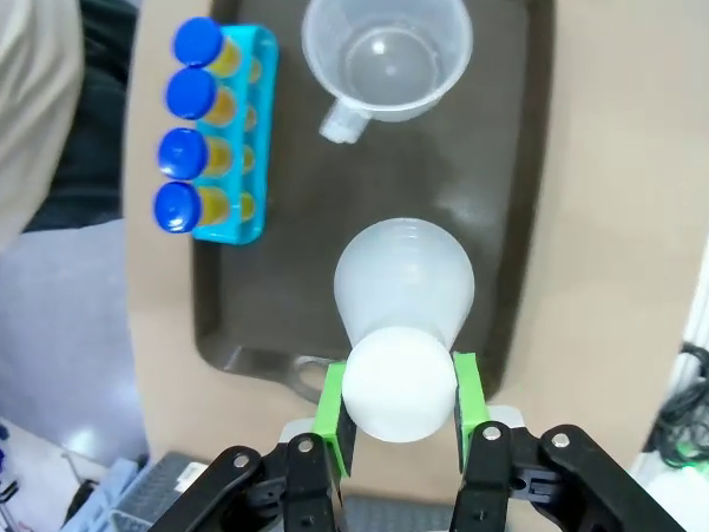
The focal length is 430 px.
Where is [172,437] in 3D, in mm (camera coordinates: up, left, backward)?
(-205, 220, -456)

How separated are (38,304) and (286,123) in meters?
1.800

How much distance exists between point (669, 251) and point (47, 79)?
639 millimetres

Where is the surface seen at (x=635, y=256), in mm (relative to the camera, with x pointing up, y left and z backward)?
(9, -268, -349)

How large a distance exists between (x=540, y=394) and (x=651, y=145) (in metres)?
0.269

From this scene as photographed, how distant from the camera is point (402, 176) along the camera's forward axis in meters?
0.350

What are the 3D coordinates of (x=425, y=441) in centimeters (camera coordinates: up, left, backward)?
(-18.4, -7.3, -41.9)

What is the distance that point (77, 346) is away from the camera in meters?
1.540

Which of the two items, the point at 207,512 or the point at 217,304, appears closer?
the point at 207,512

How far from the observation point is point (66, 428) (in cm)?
169.0

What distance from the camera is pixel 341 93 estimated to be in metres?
0.230

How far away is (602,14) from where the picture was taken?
29.6cm

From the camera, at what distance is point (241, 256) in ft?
1.260

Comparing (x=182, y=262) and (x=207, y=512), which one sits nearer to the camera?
(x=207, y=512)

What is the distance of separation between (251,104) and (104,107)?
0.255 m

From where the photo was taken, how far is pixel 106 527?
42.41 inches

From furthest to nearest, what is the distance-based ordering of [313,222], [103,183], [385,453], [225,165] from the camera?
[103,183], [385,453], [313,222], [225,165]

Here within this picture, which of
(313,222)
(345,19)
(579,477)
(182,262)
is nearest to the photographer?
(579,477)

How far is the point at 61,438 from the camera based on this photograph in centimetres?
171.6

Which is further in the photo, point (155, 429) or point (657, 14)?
point (155, 429)

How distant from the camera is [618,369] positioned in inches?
14.87

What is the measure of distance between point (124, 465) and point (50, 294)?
2.534ft

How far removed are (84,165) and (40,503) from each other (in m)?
2.859
